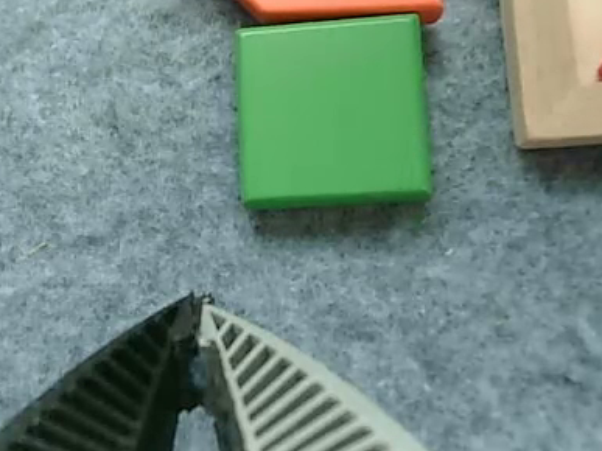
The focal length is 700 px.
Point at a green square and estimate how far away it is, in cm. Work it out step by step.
Location: (333, 109)
Edge pixels: (240, 117), (425, 106)
Size in pixels = √((425 − 240)² + (117 − 106)²) = 185 px
Real size ≈ 3.4 cm
Depth = focal length × real size ÷ size in pixels = 700 × 3.4 ÷ 185 = 12.9 cm
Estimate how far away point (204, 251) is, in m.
0.141
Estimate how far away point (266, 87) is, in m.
0.132
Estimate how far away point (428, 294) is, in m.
0.133
